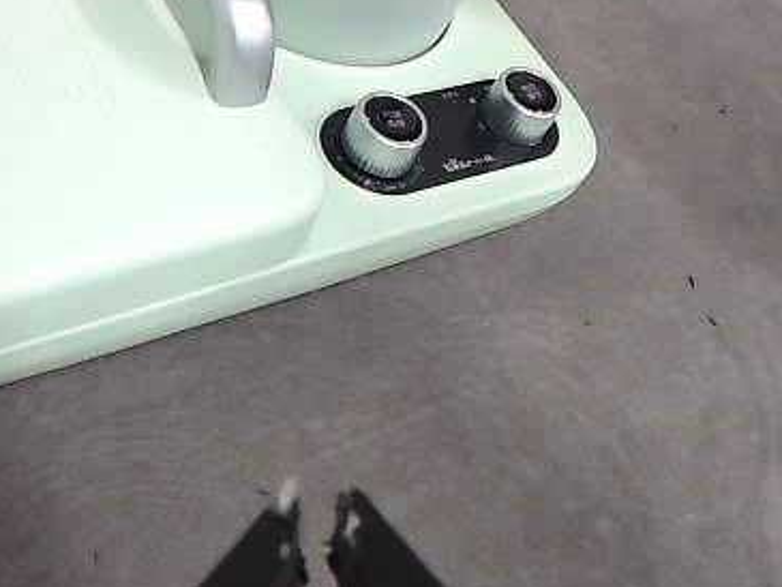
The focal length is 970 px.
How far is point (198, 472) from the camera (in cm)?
37.5
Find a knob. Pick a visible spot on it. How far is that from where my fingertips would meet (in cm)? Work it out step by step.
Where the fingertips would meet: at (328, 526), depth ≈ 12.3 cm
Knob: at (386, 129), depth ≈ 41.3 cm
Ahead = object depth - fingertip depth = 41.3 - 12.3 = 29.0 cm
Right of the fingertips ≈ 2.7 cm
Down from the fingertips ≈ -9.9 cm
Straight-line distance = √(ahead² + right² + down²) = √(29.0² + 2.7² + (-9.9)²) = 30.8 cm
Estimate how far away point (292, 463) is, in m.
0.39
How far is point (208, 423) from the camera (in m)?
0.39
